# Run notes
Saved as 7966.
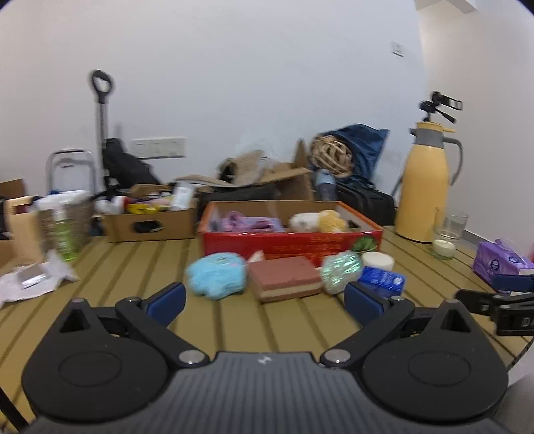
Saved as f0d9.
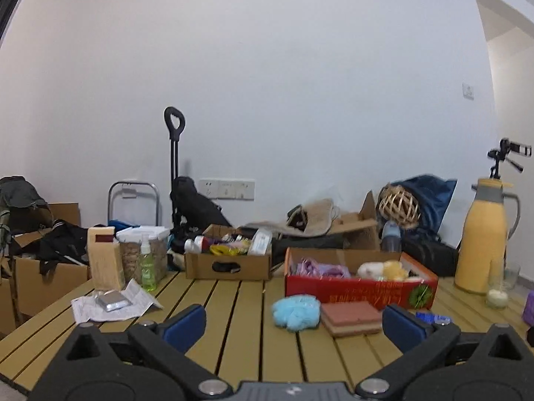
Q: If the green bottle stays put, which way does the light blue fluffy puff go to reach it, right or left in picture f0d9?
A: left
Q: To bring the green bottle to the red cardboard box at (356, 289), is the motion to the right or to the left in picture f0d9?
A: right
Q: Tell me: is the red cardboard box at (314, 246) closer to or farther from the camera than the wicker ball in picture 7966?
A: closer
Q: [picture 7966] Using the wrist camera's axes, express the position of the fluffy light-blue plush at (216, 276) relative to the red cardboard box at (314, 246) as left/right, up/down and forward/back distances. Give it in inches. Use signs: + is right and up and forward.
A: [-6.0, -1.4, -3.0]
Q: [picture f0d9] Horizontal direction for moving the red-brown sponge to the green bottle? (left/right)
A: left
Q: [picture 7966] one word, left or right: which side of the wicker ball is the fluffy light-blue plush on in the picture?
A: left
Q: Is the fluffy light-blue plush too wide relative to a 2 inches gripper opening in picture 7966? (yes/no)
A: yes
